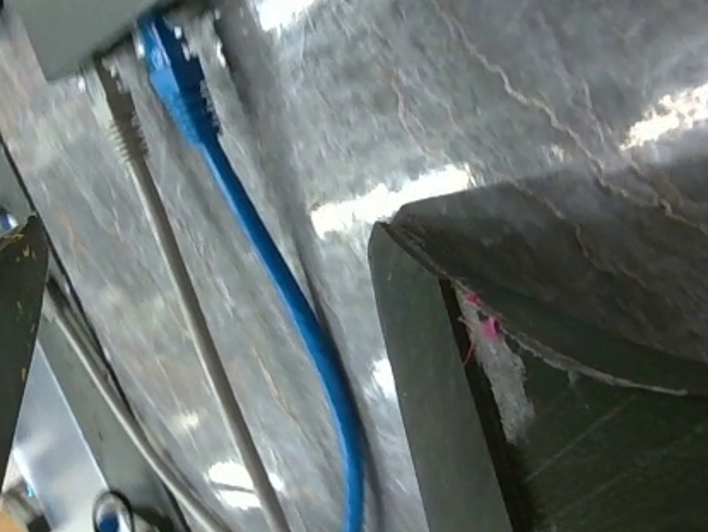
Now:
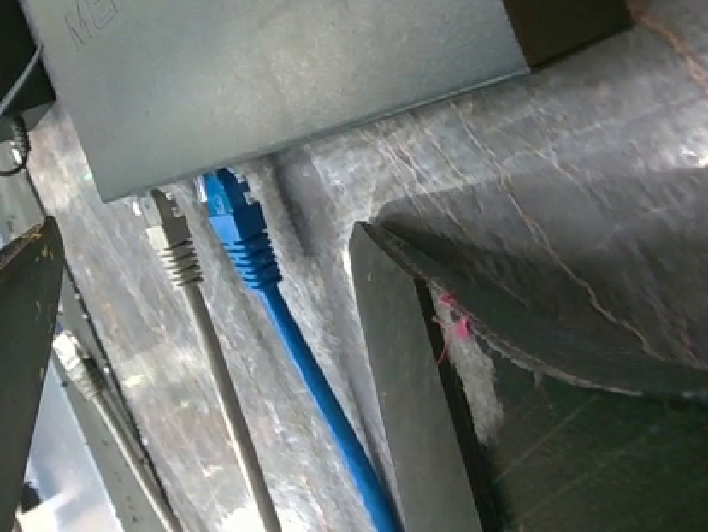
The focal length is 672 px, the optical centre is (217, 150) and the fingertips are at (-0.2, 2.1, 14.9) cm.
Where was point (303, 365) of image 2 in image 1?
[249, 227]
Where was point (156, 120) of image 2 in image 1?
out of view
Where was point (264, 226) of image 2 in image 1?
[202, 79]
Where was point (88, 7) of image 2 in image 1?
out of view
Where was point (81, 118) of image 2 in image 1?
[24, 6]
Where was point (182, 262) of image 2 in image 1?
[128, 137]
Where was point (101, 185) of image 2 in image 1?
[46, 66]
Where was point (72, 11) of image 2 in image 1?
out of view
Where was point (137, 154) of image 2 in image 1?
[77, 18]
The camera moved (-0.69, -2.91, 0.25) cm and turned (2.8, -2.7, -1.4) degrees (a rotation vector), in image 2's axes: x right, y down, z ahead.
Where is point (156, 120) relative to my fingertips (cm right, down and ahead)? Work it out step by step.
In image 1: out of view, so can't triangulate
Depth by eye ≈ 16.5 cm
Right of the camera = (x - centre x) · depth / focal length = (156 - 217) · 16.5 / 672 = -1.5 cm
Down from the camera = (y - centre y) · depth / focal length = (120 - 150) · 16.5 / 672 = -0.7 cm
Offset = (right, down, depth) - fingertips = (-1.5, -0.7, 16.5) - (-0.2, 2.1, 14.9) = (-1.3, -2.8, 1.6) cm
Would the fingertips close on that exact spot? no
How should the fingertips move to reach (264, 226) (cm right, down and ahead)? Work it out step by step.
In image 1: (202, 79)
Lens distortion: small
With the camera's turn undone = (202, 79) rotated by (-2.8, 2.7, 1.4) degrees = (235, 112)
Parallax in y = 112 - 226 = -114 px
Pixels from centre = 112 - 150 = -38 px
Depth = (focal length · move down - pixels from centre · move ahead) / parallax = (672 · (-2.91) - (-38) · 0.25) / (-114) = (-1955.52 - (-9.5)) / (-114) = -1946.02 / (-114) = 17.1 cm
Right of the camera = (x - centre x) · depth / focal length = (264 - 217) · 17.1 / 672 = 1.2 cm
Down from the camera = (y - centre y) · depth / focal length = (226 - 150) · 17.1 / 672 = 1.9 cm
Offset = (right, down, depth) - fingertips = (1.2, 1.9, 17.1) - (-0.2, 2.1, 14.9) = (1.4, -0.2, 2.2) cm
Would the fingertips close on that exact spot? no
